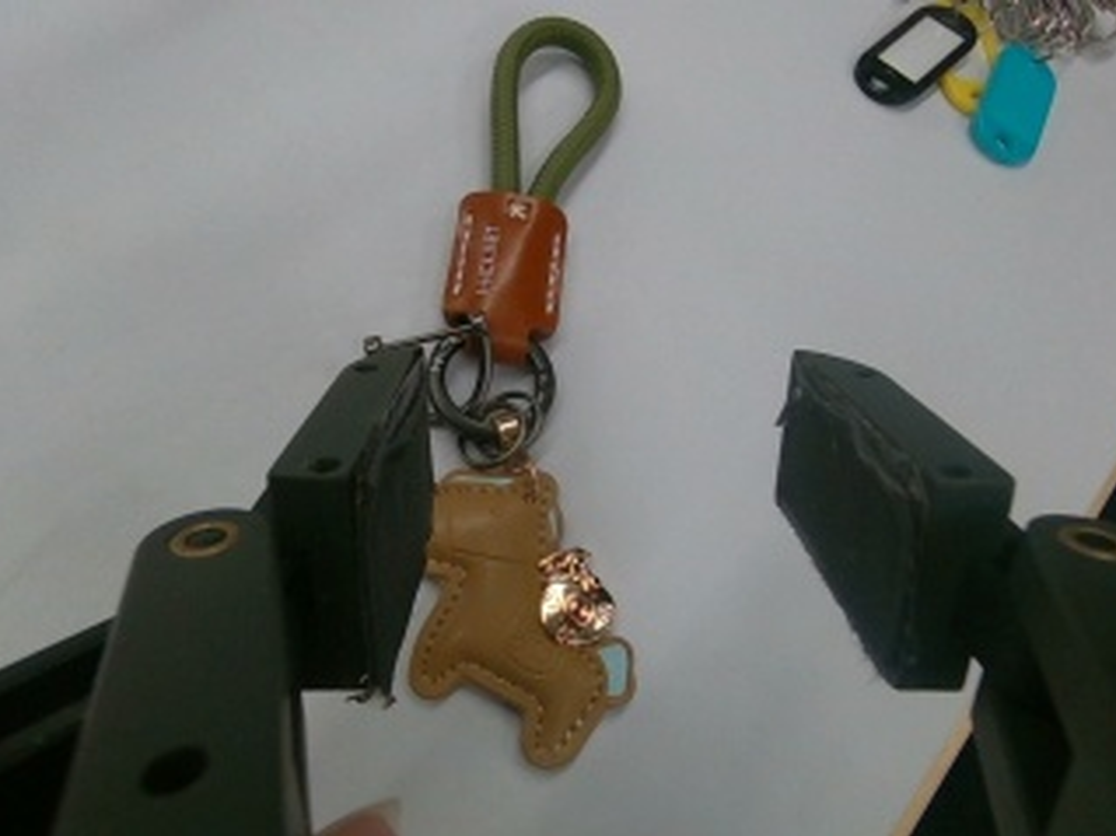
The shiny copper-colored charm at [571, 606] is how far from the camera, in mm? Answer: 149 mm
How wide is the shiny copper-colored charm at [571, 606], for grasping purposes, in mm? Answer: 13 mm
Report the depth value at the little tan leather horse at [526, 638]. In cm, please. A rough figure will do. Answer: 15 cm
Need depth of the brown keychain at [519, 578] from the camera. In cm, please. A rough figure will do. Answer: 15 cm
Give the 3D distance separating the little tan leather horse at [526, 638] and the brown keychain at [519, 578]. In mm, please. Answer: 11 mm
